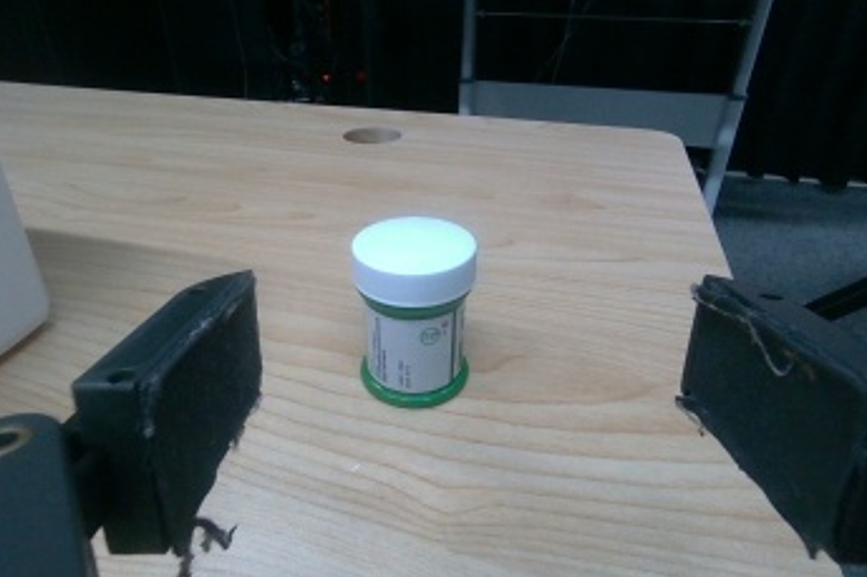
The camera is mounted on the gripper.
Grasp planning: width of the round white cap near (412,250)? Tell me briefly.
About 0.037 m across.
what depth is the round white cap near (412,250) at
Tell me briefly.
0.168 m, roughly.
